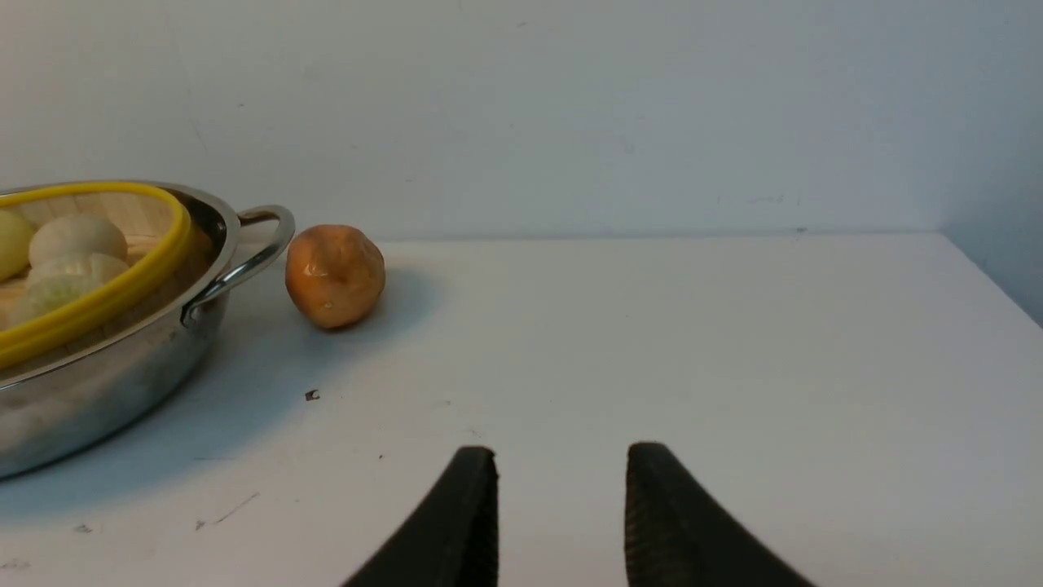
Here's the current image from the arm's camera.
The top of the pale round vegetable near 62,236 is 8.9 centimeters above the work surface.
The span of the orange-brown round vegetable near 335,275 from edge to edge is 6.3 centimeters.
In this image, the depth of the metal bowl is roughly 35.7 centimeters.
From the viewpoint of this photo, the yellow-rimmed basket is 49.6 centimeters away.
